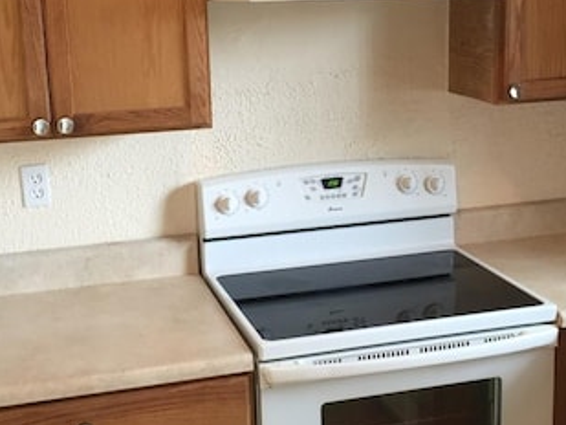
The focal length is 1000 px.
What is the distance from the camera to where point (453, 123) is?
110 inches

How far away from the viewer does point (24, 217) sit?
2.52m

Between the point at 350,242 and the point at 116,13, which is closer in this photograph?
the point at 116,13

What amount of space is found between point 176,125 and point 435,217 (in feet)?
2.86

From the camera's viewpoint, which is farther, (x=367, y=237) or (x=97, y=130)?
(x=367, y=237)

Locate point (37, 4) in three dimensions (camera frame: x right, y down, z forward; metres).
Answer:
(-0.52, -0.44, 2.11)

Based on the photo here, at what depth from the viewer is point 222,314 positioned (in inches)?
93.0

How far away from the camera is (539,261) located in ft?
8.87

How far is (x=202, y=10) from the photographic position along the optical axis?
2.21 metres

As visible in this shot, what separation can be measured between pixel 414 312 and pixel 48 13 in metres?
1.07

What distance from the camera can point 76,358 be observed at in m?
2.13

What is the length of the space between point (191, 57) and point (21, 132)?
408 mm

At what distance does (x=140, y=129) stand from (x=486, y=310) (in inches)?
35.4

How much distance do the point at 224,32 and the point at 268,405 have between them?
955 mm

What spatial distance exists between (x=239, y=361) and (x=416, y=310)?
484 mm

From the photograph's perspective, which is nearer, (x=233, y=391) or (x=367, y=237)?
(x=233, y=391)

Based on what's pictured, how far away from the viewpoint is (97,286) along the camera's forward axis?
8.46ft

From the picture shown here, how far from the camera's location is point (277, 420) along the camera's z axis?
219 cm

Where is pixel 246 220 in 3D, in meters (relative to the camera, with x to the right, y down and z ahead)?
(-0.10, 0.02, 2.61)

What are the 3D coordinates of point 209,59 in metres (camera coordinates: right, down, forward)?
(-0.18, -0.37, 2.39)

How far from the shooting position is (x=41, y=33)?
83.8 inches
